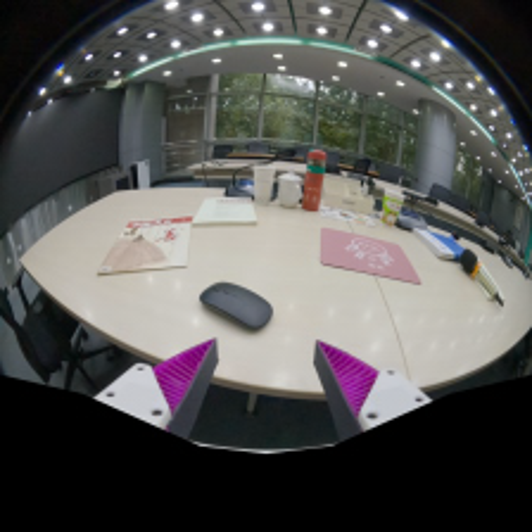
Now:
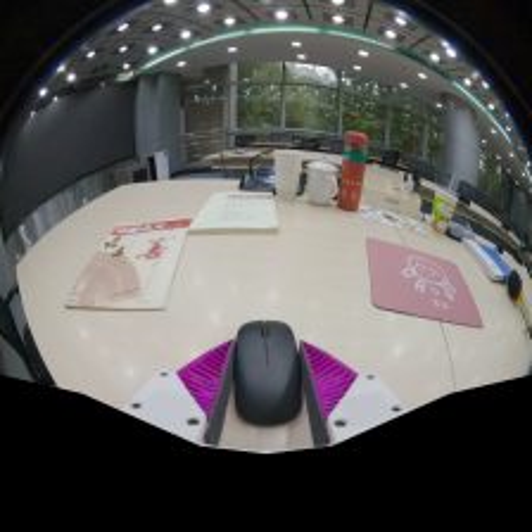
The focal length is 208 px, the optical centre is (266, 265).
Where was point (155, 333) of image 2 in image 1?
[182, 279]
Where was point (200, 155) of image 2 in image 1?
[179, 165]
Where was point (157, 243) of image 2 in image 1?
[170, 231]
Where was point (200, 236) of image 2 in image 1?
[201, 227]
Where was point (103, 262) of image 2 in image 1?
[127, 244]
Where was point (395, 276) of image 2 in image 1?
[339, 249]
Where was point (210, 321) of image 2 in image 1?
[218, 271]
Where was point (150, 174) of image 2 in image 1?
[132, 183]
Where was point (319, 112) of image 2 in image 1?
[296, 122]
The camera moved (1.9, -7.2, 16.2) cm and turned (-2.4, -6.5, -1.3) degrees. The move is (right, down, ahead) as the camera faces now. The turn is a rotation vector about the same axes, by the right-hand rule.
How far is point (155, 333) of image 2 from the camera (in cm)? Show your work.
Same point in image 1: (182, 279)
Lens distortion: too large to triangulate
Depth by eye: about 20.8 cm
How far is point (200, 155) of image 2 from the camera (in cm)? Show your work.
Same point in image 1: (179, 165)
Lens distortion: too large to triangulate
Depth by eye: about 473.9 cm
